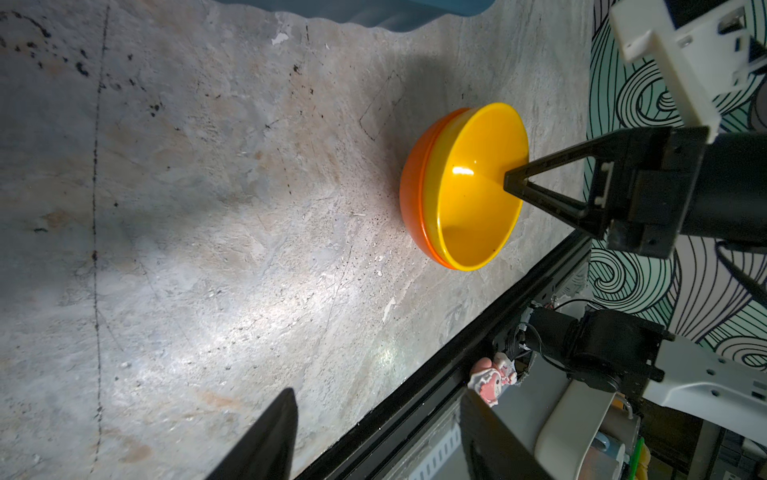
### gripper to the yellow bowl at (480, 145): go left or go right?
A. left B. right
B

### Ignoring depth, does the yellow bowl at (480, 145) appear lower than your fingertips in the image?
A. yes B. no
B

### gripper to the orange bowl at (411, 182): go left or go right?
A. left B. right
B

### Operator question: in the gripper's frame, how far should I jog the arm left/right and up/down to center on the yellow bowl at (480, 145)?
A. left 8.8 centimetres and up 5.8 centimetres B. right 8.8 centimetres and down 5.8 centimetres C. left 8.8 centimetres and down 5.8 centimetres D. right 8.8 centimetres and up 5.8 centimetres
D

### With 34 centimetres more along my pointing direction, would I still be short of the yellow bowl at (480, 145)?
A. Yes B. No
B

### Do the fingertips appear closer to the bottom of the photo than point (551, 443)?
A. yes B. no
B

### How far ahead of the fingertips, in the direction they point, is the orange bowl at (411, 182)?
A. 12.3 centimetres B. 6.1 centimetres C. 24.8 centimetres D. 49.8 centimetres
A

